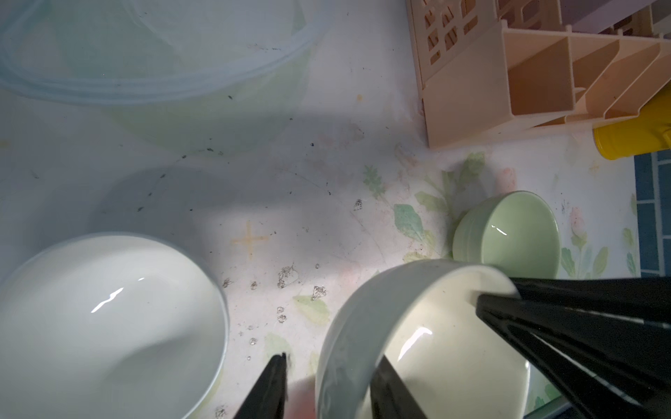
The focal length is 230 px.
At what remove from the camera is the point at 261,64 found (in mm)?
216

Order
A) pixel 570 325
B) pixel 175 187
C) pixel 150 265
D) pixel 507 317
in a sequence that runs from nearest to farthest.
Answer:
pixel 570 325
pixel 507 317
pixel 150 265
pixel 175 187

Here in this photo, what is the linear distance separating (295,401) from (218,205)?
0.189m

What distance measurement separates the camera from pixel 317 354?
23.6 cm

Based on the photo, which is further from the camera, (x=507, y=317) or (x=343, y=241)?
(x=343, y=241)

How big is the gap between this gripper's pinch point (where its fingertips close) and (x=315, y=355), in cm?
15.8

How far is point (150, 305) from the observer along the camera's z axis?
7.27 inches

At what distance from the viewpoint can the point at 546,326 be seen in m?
0.107

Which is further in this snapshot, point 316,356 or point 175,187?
point 316,356

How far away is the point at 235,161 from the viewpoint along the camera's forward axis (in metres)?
0.210

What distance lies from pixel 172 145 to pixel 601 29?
0.390m

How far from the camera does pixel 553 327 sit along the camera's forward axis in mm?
105

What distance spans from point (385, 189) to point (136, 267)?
0.230m

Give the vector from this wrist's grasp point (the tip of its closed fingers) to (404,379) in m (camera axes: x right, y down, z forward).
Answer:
(0.048, 0.042, 0.054)

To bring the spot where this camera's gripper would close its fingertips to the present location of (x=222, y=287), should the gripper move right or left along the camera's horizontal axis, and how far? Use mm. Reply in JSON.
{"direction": "left", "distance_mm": 93}

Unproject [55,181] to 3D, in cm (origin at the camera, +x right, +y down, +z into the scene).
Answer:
(-20.1, -3.0, 17.3)

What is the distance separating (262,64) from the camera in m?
0.216

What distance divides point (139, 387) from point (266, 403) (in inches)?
6.41

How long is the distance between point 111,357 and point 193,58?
22.9 cm

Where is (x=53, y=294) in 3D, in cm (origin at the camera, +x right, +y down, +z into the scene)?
(-16.8, 4.0, 14.3)

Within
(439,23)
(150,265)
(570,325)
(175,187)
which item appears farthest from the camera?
(439,23)

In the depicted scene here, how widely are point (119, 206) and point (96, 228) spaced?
21 millimetres

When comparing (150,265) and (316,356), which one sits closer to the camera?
(150,265)

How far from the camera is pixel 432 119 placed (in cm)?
25.6

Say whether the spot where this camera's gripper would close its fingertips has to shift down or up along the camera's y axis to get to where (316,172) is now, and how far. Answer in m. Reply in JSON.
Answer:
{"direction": "up", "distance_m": 0.098}

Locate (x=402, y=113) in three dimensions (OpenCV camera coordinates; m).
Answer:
(0.082, -0.115, 0.262)

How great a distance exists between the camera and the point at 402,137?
10.36 inches
